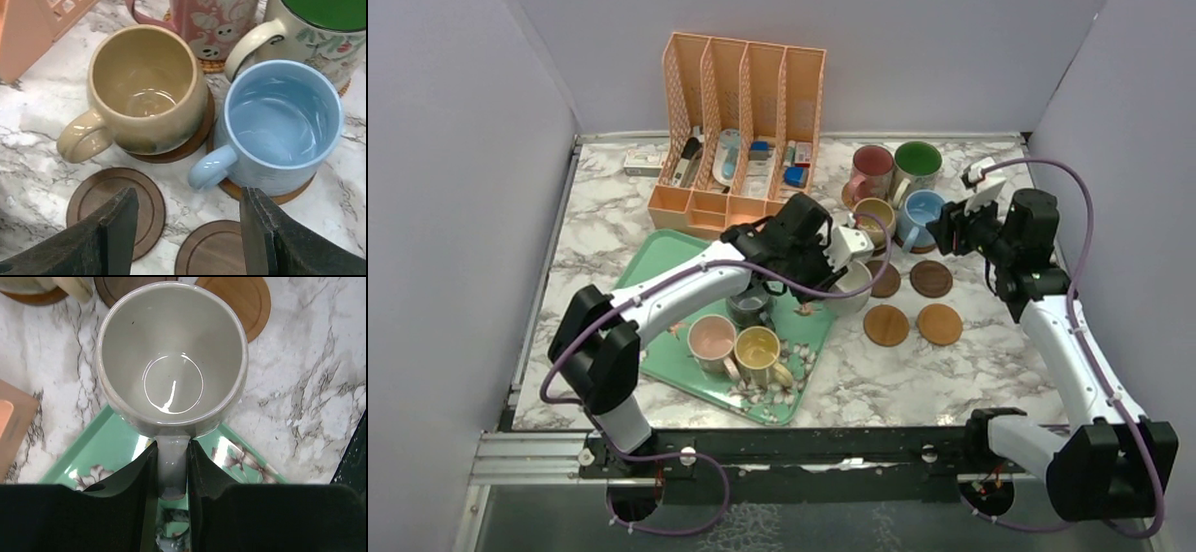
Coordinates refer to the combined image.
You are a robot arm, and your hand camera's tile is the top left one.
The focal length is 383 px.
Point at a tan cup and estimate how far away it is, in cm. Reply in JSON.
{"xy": [147, 87], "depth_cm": 36.7}
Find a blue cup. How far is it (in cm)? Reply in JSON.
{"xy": [283, 121], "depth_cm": 37.2}
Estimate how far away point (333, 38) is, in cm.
29.5
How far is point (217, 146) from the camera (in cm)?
34.1
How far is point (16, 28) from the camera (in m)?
0.354
